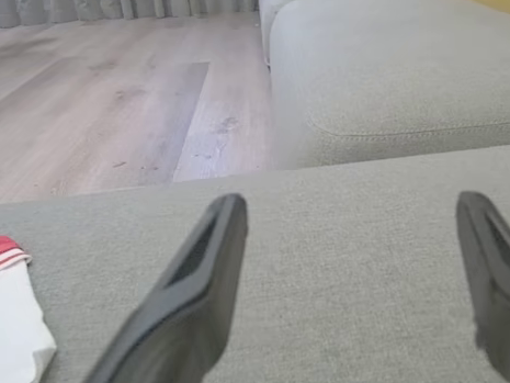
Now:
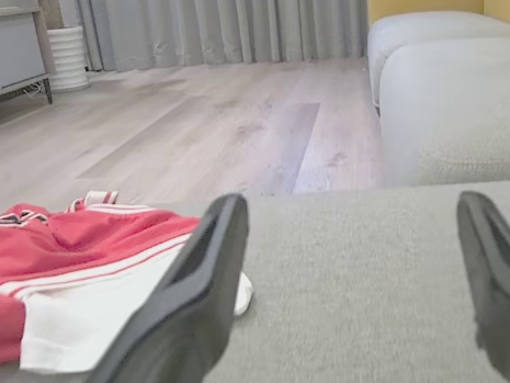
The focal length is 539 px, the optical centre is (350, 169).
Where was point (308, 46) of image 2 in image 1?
out of view
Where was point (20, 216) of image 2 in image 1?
out of view
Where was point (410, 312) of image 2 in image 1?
[269, 365]
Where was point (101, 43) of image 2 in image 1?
out of view
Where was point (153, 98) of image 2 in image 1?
[17, 60]
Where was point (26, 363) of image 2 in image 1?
out of view
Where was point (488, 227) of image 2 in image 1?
on the gripper
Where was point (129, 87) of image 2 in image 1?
out of view
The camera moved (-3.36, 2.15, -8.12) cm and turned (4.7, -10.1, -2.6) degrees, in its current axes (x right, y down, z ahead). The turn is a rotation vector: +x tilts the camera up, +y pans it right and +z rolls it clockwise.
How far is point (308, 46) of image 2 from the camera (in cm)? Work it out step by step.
In image 1: out of view, so can't triangulate
Estimated depth ~ 374.6 cm
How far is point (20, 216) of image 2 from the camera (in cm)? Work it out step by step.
In image 1: out of view, so can't triangulate
Estimated depth ~ 41.4 cm
